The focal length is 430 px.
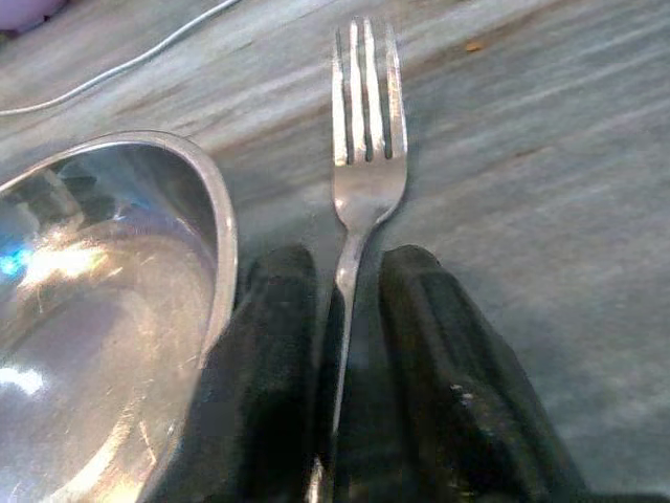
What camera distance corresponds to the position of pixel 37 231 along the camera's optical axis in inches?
6.37

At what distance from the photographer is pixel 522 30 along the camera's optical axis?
0.137 metres

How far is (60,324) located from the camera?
0.491 feet

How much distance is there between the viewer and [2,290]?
0.158 metres

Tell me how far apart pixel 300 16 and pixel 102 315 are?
0.160 m

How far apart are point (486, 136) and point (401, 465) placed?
0.289 feet

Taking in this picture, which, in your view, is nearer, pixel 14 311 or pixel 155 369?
pixel 155 369

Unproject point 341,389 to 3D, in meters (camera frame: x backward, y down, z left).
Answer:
(-0.090, 0.031, -0.001)

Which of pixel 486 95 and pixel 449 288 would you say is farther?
pixel 486 95

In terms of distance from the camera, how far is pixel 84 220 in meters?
0.161

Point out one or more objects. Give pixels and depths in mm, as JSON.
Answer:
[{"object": "fork", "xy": [361, 157], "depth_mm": 132}]

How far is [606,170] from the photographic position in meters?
0.101

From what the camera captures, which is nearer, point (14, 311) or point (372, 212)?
point (372, 212)

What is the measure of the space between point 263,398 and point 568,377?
0.058 meters

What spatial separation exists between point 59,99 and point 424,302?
0.303 m

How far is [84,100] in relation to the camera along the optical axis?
0.866 ft

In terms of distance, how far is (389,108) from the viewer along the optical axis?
5.29 inches

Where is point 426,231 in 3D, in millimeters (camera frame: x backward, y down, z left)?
(-109, -4, -23)
